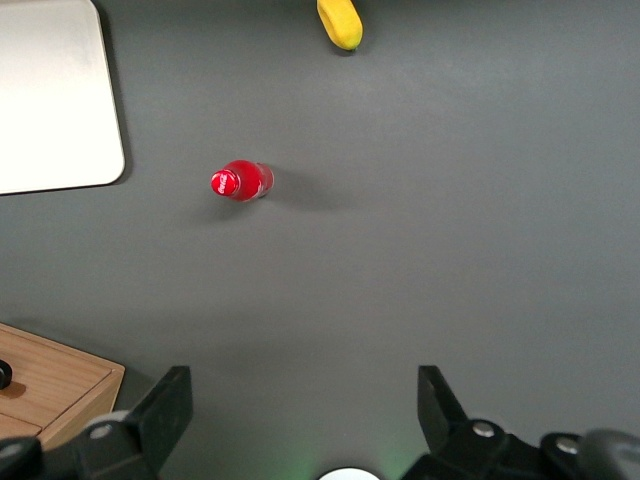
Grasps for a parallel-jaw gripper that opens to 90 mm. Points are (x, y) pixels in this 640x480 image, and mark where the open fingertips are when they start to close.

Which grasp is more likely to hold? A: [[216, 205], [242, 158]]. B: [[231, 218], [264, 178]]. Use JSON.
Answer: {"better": "A", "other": "misses"}

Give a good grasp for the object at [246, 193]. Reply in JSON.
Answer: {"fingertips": [[233, 212], [236, 155]]}

